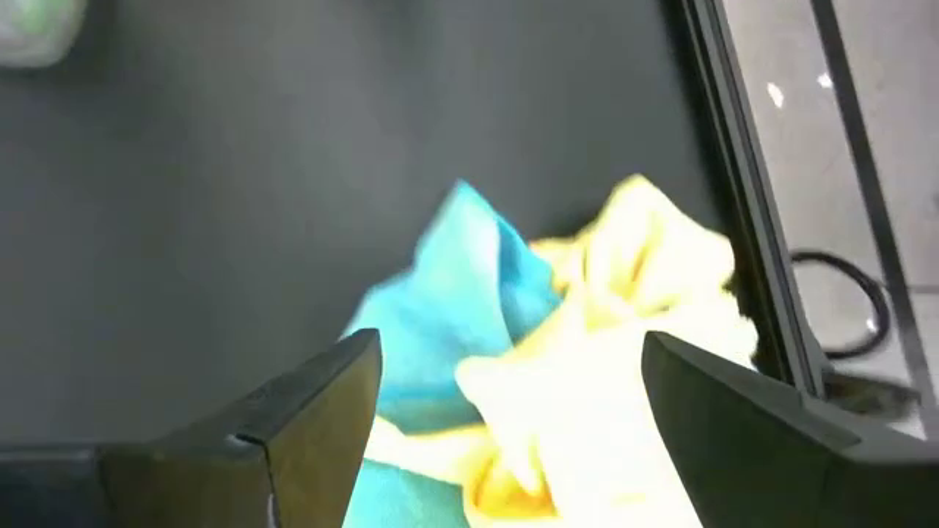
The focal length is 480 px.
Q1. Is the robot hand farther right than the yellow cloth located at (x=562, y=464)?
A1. No.

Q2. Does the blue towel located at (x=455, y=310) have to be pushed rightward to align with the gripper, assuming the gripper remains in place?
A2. Yes.

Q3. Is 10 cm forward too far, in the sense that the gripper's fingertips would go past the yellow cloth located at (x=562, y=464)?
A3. Yes.

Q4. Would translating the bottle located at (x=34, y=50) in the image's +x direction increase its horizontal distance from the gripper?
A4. No.

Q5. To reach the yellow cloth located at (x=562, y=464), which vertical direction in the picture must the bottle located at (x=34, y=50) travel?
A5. Down.

